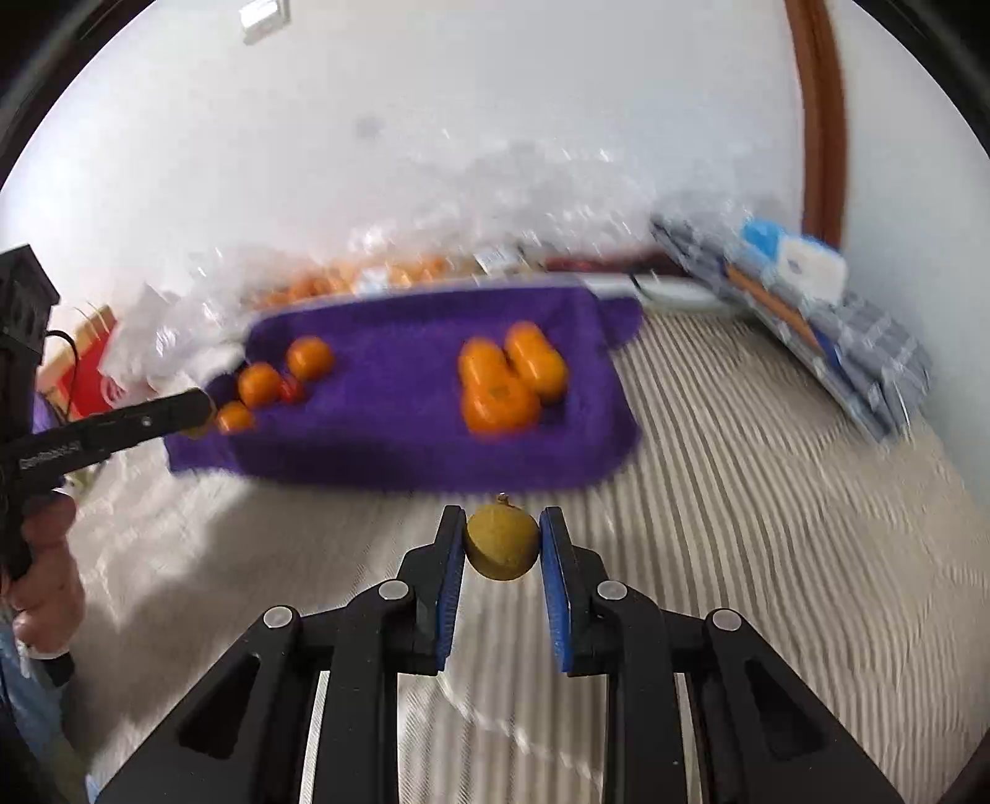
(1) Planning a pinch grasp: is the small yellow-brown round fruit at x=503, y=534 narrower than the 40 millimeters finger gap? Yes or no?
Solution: yes
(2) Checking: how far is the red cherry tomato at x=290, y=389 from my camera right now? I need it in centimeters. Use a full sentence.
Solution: In this image, the depth of the red cherry tomato at x=290, y=389 is roughly 27.9 centimeters.
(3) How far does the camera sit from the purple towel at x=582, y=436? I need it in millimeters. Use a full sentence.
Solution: The purple towel at x=582, y=436 sits 180 millimeters from the camera.
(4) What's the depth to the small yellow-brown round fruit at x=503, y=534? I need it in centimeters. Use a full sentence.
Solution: Relative to the camera, the small yellow-brown round fruit at x=503, y=534 sits at a depth of 10.4 centimeters.
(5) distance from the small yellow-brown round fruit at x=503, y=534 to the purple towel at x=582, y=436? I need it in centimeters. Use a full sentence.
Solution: The straight-line distance between the small yellow-brown round fruit at x=503, y=534 and the purple towel at x=582, y=436 is 8.9 centimeters.
